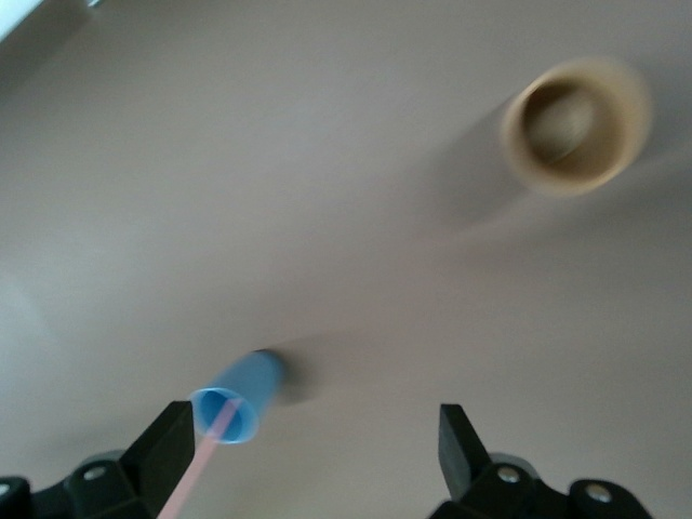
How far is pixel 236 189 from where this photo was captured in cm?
50.2

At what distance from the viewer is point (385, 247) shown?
0.472 m

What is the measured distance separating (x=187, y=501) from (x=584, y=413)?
0.652 metres

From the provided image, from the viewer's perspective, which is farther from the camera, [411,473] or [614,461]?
[411,473]

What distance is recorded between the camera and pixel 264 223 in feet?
1.658

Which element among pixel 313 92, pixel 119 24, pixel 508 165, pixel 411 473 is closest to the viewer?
pixel 508 165

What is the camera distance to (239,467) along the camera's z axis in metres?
0.657

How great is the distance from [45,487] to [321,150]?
90.0 centimetres

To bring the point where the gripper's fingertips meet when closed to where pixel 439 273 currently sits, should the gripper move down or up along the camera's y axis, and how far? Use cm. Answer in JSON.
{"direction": "up", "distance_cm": 4.7}

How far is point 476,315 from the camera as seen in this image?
0.468m

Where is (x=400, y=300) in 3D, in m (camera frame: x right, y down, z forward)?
(0.060, 0.045, 0.487)

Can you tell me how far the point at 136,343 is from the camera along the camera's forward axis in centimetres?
63.2

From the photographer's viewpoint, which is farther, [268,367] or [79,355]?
[79,355]

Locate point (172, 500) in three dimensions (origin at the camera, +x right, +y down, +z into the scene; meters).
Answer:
(-0.312, 0.423, 0.733)

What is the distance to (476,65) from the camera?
1.277 ft

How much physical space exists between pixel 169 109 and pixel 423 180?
0.310m

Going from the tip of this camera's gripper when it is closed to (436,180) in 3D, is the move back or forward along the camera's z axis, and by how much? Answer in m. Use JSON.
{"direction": "forward", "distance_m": 0.270}

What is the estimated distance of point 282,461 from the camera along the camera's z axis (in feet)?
2.053

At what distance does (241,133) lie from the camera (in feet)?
1.565

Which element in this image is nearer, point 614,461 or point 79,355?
point 614,461

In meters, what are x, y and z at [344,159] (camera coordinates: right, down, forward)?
(-0.005, -0.110, 0.454)

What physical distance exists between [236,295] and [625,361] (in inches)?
18.07

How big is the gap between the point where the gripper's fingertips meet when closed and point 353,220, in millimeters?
327

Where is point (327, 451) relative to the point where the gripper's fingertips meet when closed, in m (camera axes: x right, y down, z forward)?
(-0.020, 0.212, 0.431)

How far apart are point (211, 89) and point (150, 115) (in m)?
0.091

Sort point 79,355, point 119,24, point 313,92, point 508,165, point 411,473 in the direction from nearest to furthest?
point 508,165 → point 313,92 → point 119,24 → point 411,473 → point 79,355

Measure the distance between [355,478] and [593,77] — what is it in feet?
1.838
